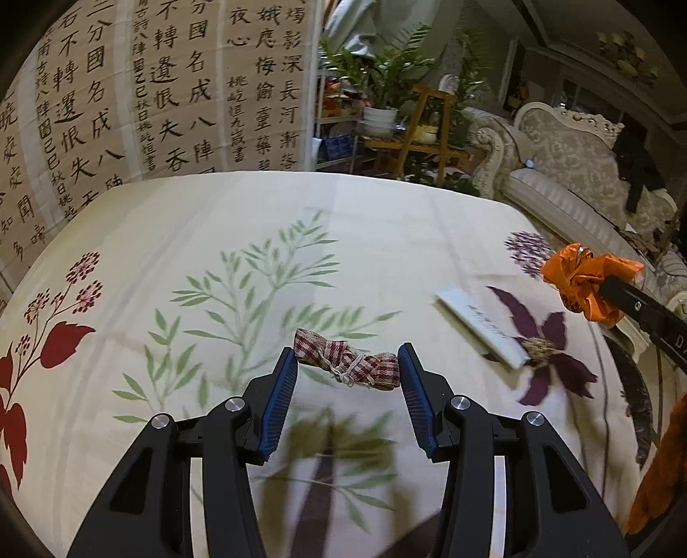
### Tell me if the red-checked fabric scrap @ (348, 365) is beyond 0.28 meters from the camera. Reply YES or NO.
NO

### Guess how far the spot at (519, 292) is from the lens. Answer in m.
0.222

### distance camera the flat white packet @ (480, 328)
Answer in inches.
6.7

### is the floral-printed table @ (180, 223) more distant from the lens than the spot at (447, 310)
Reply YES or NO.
YES

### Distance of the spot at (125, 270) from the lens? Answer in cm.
18.9

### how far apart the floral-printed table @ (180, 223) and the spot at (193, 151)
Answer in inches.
23.1

